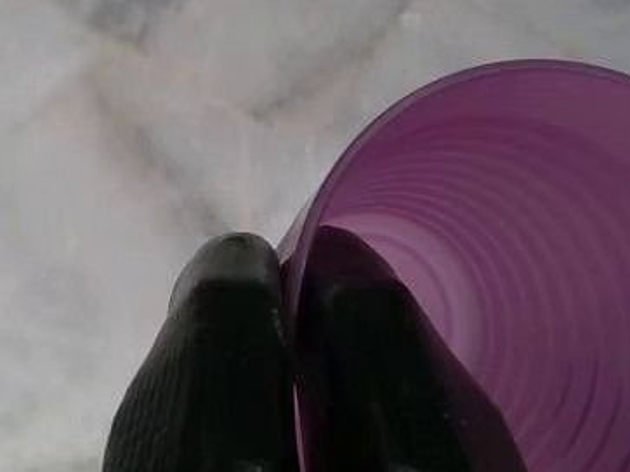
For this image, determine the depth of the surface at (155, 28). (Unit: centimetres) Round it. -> 77 centimetres
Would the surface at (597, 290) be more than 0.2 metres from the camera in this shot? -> nope
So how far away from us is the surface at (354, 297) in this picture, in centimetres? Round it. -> 7 centimetres
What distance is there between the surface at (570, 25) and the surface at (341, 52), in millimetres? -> 268 millimetres
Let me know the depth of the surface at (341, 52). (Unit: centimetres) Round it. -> 79 centimetres
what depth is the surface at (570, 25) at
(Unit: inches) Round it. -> 33 inches
